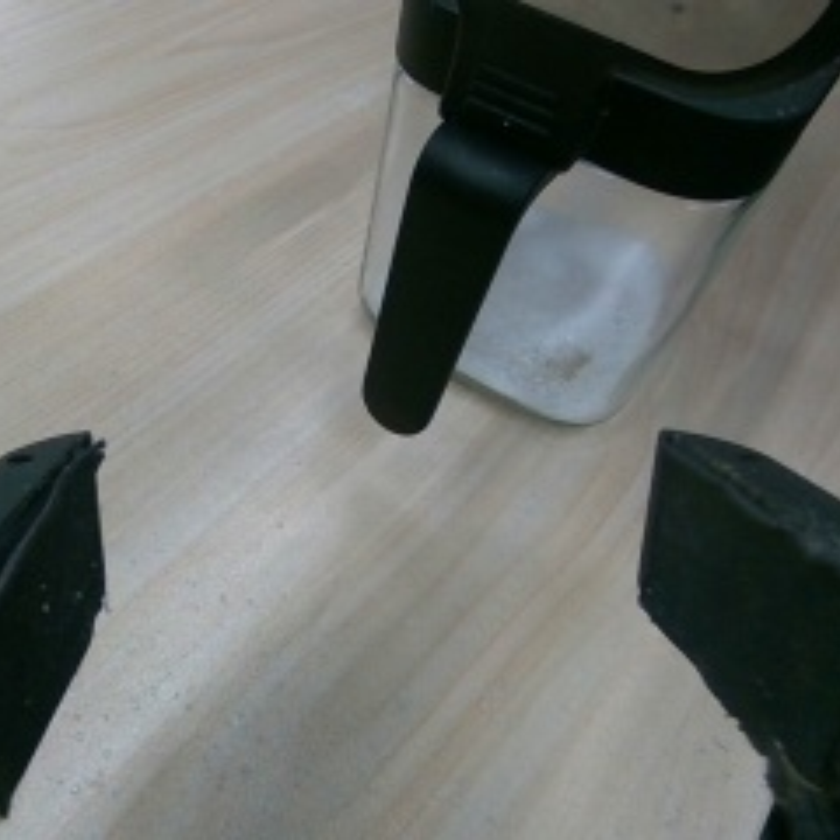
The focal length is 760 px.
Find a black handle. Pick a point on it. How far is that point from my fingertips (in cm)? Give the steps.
Where the fingertips would meet: at (380, 470), depth ~ 11.4 cm
Black handle: at (477, 183), depth ~ 11.4 cm
Forward = object depth - fingertip depth = 11.4 - 11.4 = 0.0 cm
Right of the fingertips ~ 1.5 cm
Down from the fingertips ~ -4.3 cm
Straight-line distance = sqrt(forward**2 + right**2 + down**2) = sqrt(0.0**2 + 1.5**2 + (-4.3)**2) = 4.6 cm
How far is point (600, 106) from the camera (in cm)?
11.0
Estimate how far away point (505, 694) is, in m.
0.138
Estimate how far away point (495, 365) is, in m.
0.171
